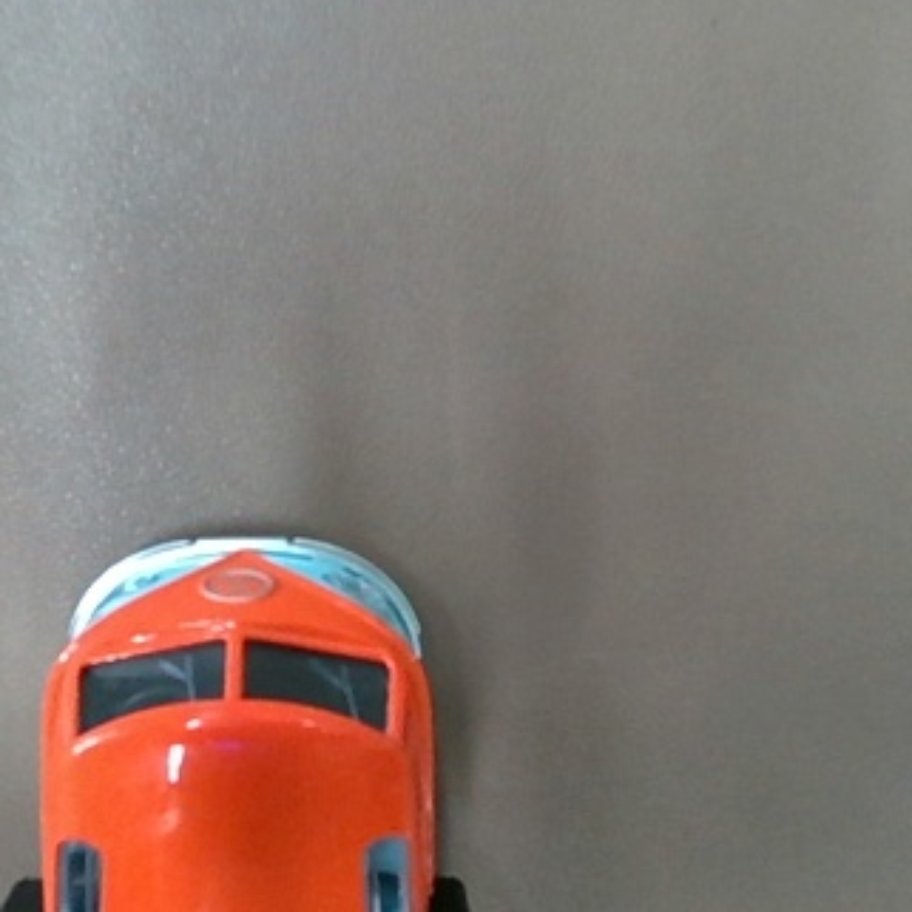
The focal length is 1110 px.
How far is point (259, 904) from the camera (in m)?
0.12
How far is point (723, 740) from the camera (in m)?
0.17
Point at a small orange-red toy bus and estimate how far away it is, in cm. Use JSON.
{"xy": [234, 703], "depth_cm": 12.1}
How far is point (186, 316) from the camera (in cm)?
16.1
